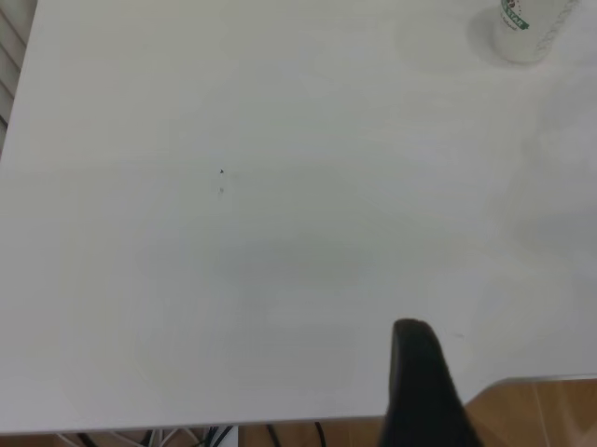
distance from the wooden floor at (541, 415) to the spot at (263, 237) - 99 centimetres.
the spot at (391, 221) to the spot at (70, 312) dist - 30 centimetres.
